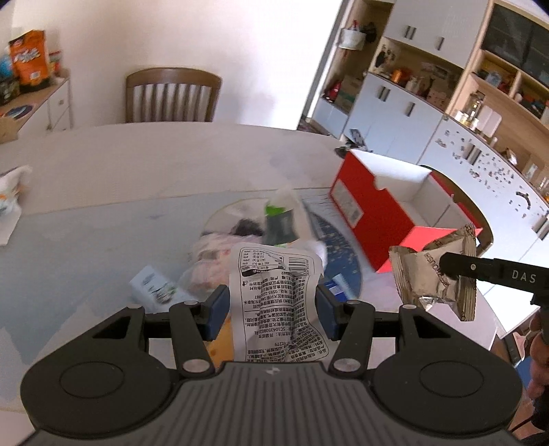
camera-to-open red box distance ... 0.404 m.
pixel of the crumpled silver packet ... (432, 274)
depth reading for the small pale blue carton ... 0.236 m.
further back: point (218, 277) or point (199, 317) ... Point (218, 277).
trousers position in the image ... Not in view.
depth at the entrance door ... Not in frame.
